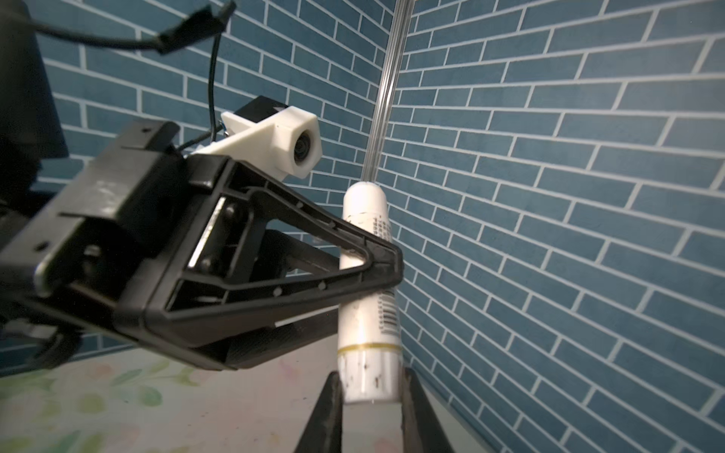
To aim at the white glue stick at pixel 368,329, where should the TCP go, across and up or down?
1 mm to the right / 18 mm up.
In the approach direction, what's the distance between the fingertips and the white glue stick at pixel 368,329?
7 mm.
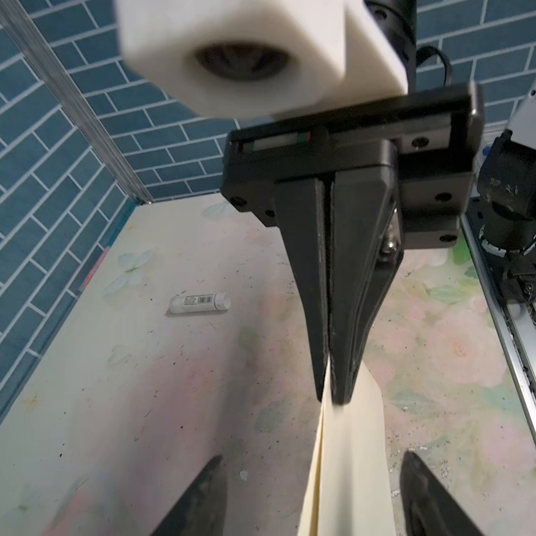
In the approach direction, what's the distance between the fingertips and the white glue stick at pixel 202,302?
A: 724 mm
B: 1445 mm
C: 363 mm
C
